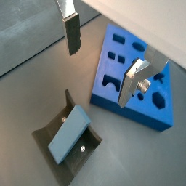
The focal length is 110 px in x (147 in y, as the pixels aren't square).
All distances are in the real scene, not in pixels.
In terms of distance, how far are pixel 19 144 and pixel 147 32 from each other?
1.069 feet

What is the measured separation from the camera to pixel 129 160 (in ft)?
0.996

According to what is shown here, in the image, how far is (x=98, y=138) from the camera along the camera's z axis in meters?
0.244

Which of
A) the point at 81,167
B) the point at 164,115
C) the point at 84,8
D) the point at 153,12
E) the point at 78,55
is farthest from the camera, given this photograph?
the point at 84,8

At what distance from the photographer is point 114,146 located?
0.310 metres

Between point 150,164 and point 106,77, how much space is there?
0.219m

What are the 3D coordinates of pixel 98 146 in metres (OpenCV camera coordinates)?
(0.020, 0.109, 0.305)

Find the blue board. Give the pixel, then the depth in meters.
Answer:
[155,110], 0.312 meters

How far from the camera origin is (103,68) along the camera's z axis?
339 millimetres

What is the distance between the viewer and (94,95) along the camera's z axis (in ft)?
1.016

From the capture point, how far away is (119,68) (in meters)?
0.347

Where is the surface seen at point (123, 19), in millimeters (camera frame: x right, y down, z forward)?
(22, -38, 77)

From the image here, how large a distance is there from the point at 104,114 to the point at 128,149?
9.9 centimetres

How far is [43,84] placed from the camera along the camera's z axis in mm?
348

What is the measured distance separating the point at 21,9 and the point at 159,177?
20.98 inches

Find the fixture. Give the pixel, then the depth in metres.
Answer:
(45, 134), 0.281 metres

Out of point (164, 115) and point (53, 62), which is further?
point (53, 62)

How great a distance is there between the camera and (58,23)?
0.407m

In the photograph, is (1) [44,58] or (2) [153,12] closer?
(2) [153,12]
